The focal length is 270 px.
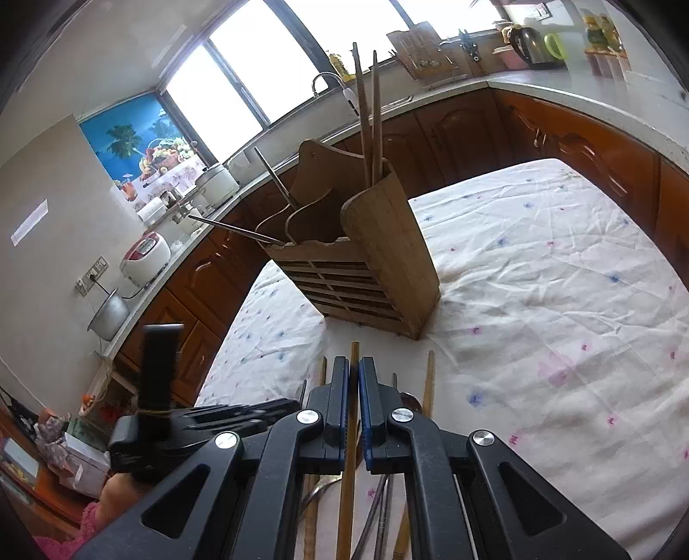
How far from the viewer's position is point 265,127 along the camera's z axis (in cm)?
171.3

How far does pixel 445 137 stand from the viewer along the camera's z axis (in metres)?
0.948

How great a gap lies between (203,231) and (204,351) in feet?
1.968

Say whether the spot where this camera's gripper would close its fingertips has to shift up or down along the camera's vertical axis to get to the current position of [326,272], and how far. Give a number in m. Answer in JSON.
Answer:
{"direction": "up", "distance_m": 0.056}

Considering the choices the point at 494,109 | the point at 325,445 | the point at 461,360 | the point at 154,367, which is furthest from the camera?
the point at 494,109

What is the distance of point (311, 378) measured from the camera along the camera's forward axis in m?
0.269

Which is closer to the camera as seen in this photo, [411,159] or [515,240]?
[515,240]

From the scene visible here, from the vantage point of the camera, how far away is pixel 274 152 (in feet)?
5.666

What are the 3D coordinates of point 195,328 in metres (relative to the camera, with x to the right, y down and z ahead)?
(-0.708, 0.154, 1.070)

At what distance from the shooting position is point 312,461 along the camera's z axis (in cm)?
6.5

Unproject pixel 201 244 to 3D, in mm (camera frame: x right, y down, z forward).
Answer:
(-741, -256, 1167)

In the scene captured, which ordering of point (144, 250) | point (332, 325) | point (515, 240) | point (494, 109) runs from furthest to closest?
point (144, 250)
point (494, 109)
point (332, 325)
point (515, 240)

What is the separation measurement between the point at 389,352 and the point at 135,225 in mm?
1830

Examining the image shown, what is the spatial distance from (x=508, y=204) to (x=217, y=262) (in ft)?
4.265

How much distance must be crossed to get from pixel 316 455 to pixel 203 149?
2641 millimetres

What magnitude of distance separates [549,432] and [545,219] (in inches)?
9.26

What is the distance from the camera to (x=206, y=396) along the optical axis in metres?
0.347

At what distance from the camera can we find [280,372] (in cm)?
30.1

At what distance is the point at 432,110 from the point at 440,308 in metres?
1.036

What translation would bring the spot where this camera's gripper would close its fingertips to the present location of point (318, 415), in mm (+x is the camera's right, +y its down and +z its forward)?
(-11, 2, -51)

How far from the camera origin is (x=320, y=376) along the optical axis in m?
0.264

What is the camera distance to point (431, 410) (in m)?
0.181

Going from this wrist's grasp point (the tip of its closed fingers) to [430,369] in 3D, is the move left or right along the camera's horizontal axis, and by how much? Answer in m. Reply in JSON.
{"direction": "right", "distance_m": 0.066}

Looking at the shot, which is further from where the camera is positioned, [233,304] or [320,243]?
[233,304]

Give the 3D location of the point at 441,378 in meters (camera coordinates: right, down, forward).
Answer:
(0.074, 0.067, 0.196)

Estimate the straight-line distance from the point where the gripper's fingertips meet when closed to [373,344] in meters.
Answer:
0.134

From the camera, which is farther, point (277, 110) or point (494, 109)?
point (277, 110)
